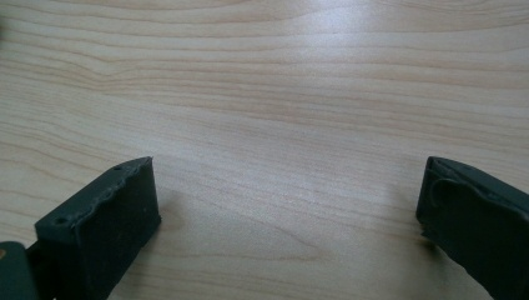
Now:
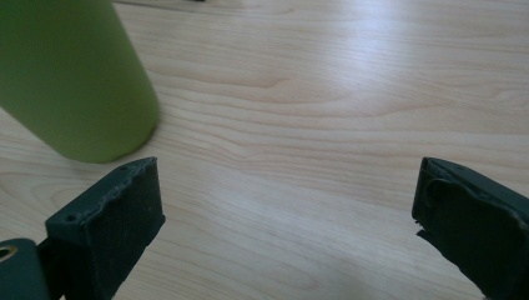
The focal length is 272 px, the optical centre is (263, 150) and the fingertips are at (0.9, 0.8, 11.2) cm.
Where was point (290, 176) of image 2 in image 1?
[166, 94]
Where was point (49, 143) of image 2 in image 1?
out of view
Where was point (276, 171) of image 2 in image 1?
[148, 90]
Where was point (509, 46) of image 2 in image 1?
out of view
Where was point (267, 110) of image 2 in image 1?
[148, 19]
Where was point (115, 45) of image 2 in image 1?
out of view
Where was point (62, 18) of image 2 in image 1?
out of view
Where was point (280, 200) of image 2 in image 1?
[148, 124]
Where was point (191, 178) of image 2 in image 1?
[33, 105]
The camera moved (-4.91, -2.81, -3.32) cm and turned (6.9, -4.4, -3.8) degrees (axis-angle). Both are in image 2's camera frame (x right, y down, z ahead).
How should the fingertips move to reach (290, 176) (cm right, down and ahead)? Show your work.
Match in image 1: (166, 94)
Lens distortion: small
Without the rotation = (166, 94) rotated by (-6.9, 4.4, 3.8) degrees = (193, 123)
Parallax in x = 193 - 290 = -97 px
Pixels from centre = 193 - 263 = -70 px
Depth = (focal length * move right - pixels from centre * move ahead) / parallax = (272 * (-4.91) - (-70) * (-3.32)) / (-97) = (-1335.52 - 232.4) / (-97) = -1567.92 / (-97) = 16.2 cm
Right of the camera = (x - centre x) * depth / focal length = (290 - 263) * 16.2 / 272 = 1.6 cm
Down from the camera = (y - centre y) * depth / focal length = (176 - 150) * 16.2 / 272 = 1.5 cm
From the fingertips = (right, down, depth) - fingertips = (1.6, 1.5, 16.2) - (0.9, 0.8, 11.2) = (0.7, 0.7, 5.0) cm
Would closing now pinch that exact spot? no
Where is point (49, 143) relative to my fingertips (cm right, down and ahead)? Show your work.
Match in image 1: out of view, so can't triangulate
Estimated depth ~ 15.3 cm
Right of the camera ~ -12.2 cm
Down from the camera ~ -0.4 cm
From the fingertips = (right, down, depth) - fingertips = (-12.2, -0.4, 15.3) - (0.9, 0.8, 11.2) = (-13.1, -1.2, 4.1) cm
Would closing now pinch that exact spot? no
